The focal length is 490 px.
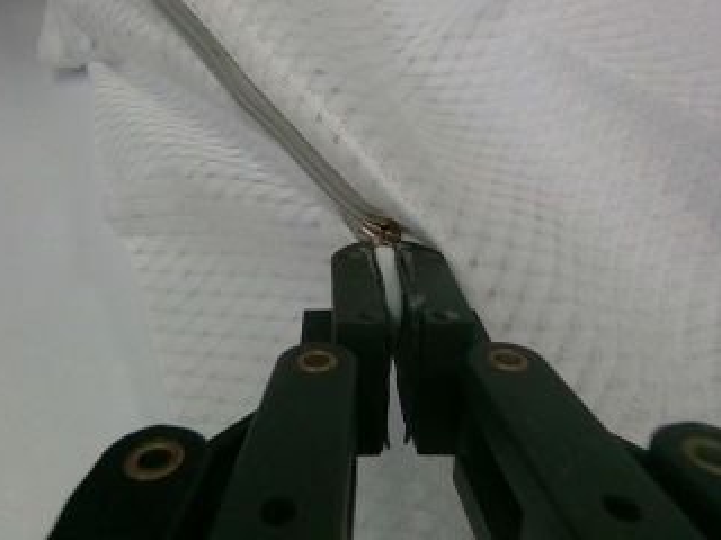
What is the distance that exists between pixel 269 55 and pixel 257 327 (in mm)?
72

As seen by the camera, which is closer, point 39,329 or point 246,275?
point 246,275

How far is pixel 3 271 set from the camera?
0.617 ft

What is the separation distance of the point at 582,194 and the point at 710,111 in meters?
0.040

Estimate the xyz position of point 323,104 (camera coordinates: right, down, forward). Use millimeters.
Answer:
(-9, -40, 119)

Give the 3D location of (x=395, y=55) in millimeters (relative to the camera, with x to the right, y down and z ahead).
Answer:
(11, -70, 159)

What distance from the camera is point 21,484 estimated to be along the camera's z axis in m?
0.153

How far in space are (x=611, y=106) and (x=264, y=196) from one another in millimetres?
104

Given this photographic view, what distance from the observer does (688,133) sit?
130mm

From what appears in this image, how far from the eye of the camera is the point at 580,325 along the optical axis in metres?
0.118

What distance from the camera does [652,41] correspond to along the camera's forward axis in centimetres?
14.2

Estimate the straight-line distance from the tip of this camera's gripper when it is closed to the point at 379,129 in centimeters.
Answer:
4.5

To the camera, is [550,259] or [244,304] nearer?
[550,259]

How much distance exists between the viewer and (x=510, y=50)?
15.4cm

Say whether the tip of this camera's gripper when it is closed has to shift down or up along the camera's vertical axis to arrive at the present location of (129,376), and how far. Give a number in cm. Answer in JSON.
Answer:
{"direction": "down", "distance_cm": 2.8}

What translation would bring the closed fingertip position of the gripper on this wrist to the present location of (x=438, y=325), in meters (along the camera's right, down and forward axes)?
(0.004, 0.002, -0.037)

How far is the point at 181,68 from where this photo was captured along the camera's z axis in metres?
0.169

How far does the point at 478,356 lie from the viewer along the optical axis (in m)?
0.073

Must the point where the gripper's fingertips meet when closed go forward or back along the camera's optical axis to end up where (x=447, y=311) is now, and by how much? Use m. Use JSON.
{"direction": "back", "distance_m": 0.035}

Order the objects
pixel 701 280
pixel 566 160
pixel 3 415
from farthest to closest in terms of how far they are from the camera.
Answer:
1. pixel 3 415
2. pixel 566 160
3. pixel 701 280

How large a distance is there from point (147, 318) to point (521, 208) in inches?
4.72

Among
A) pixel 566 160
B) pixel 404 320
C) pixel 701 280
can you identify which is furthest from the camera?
pixel 566 160

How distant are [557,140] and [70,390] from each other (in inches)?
6.75

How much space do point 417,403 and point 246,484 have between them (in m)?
0.036

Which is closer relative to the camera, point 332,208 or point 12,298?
point 332,208

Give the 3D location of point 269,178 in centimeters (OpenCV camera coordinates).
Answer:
(-2.8, -2.8, 15.2)

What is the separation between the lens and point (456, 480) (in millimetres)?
78
